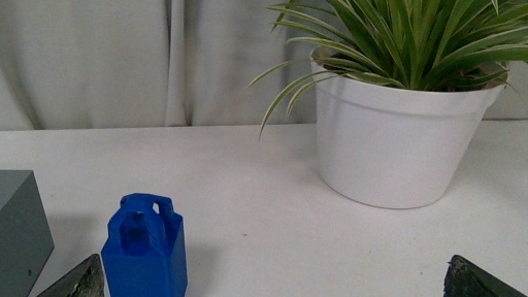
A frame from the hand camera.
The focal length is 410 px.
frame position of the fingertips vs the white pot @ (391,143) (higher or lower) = lower
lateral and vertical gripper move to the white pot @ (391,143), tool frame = 133 millimeters to the right, 92 millimeters down
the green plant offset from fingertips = 149 millimeters to the right, 20 millimeters up, 282 millimeters forward
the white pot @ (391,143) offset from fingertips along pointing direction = 255 millimeters
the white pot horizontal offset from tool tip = 133 millimeters to the right
